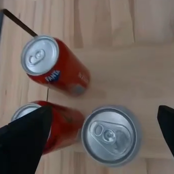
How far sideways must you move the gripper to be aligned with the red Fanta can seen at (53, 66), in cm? left 5.4 centimeters
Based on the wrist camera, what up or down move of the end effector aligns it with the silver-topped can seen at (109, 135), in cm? down 3.7 centimeters
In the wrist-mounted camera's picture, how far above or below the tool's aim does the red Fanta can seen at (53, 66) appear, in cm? up 1.3 centimeters
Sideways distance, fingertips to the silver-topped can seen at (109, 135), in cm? right 0.6 centimeters
